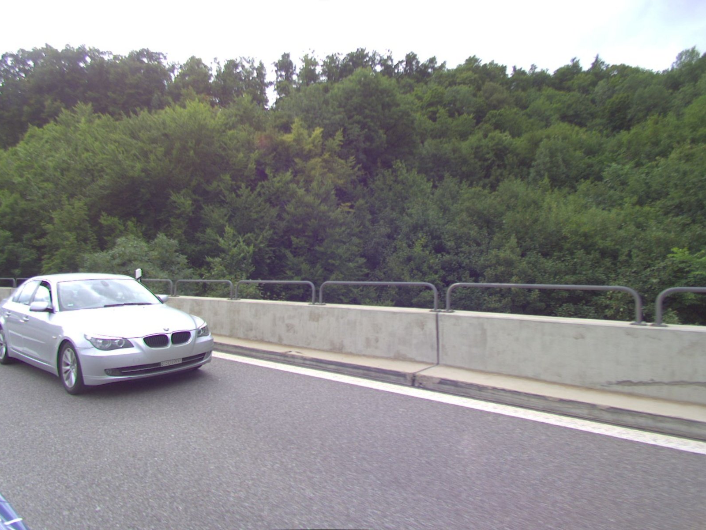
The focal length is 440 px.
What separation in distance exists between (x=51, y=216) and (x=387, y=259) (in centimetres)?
2437

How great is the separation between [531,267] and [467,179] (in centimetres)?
2824

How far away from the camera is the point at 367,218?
3855cm

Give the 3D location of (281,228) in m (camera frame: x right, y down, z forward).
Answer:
(-4.65, -2.31, 28.24)

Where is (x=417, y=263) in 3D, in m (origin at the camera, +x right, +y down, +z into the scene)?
(4.55, -0.09, 31.68)

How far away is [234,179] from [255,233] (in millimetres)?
6721

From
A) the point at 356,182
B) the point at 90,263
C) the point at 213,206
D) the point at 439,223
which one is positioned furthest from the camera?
the point at 356,182

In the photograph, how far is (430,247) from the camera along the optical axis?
33866mm

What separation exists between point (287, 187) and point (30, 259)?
17562mm

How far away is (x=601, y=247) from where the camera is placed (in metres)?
28.5

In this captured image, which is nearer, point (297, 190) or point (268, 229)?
point (268, 229)

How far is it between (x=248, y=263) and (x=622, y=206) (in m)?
36.4

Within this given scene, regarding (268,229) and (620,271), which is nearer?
(268,229)

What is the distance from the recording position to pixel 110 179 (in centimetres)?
2834

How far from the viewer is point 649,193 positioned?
128 feet

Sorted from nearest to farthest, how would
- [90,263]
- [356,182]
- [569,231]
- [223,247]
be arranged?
[90,263] < [223,247] < [569,231] < [356,182]

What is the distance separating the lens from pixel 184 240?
26740mm

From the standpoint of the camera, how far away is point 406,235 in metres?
35.5

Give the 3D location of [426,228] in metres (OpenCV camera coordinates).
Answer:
(5.98, -2.91, 36.30)

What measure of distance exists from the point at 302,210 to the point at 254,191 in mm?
6774

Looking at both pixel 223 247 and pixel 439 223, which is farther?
pixel 439 223

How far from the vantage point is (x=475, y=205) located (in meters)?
35.7

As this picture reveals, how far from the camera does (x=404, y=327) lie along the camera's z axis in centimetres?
643
